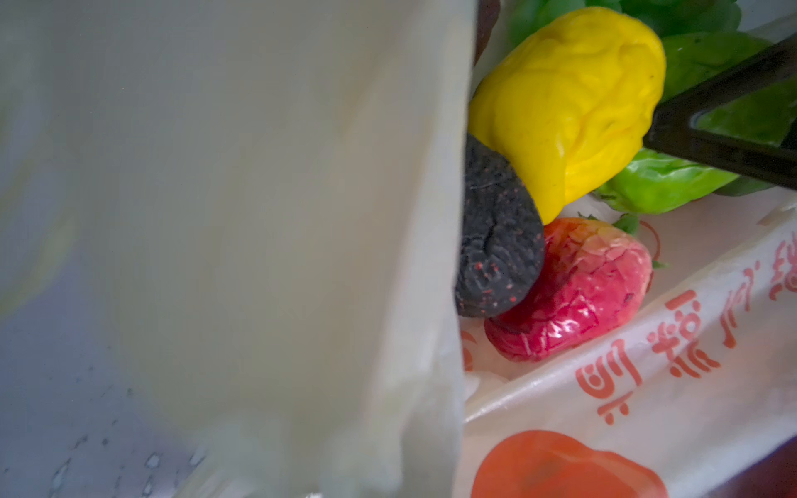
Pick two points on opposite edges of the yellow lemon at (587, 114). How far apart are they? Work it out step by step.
Physical size ≈ 6.0 cm
Endpoints: (527, 38), (627, 164)
Apparent size = √((627 − 527)² + (164 − 38)²) = 161 px
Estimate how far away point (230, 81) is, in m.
0.114
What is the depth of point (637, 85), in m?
0.093
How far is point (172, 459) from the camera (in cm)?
10.2
